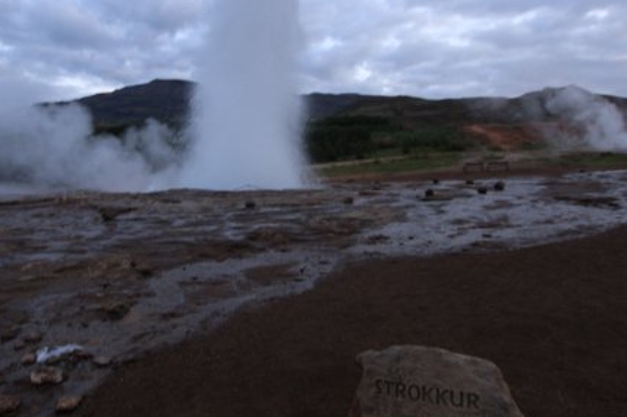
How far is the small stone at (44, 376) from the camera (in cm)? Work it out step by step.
Edge pixels: (28, 377), (64, 373)
True size ≈ 32.1 cm
Size in pixels = √((64 − 28)² + (377 − 373)²) = 36 px
Focal length ≈ 500 px
Distance from the camera = focal length × true size / size in pixels = 500 × 32.1 / 36 = 445.8 cm
